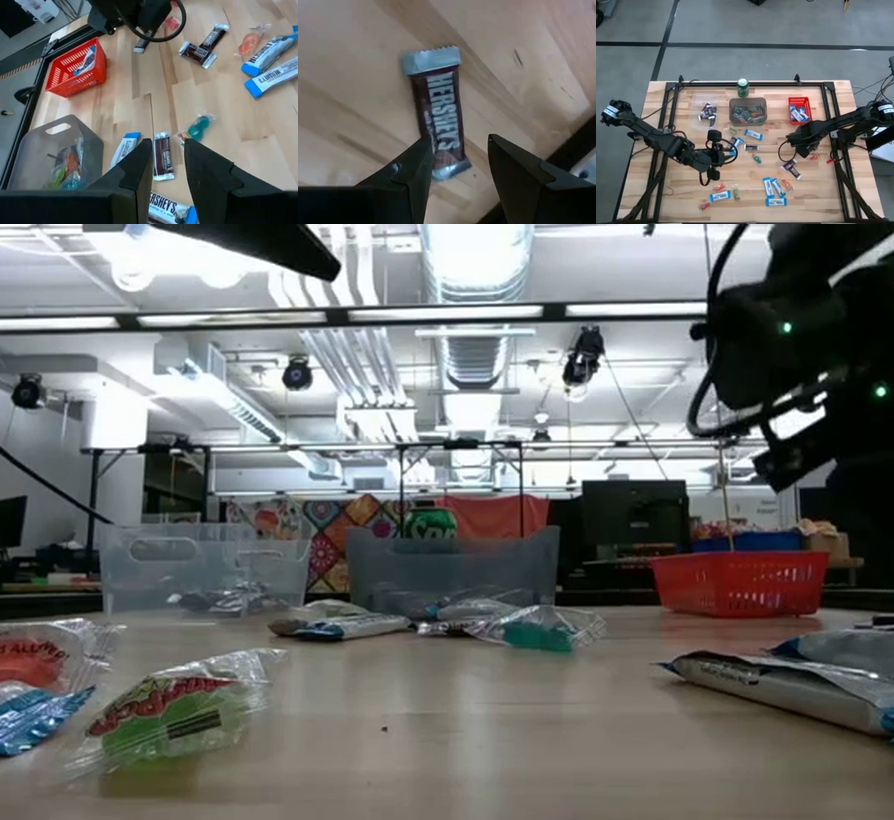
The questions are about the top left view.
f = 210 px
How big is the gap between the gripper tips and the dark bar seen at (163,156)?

It's 21.6 centimeters.

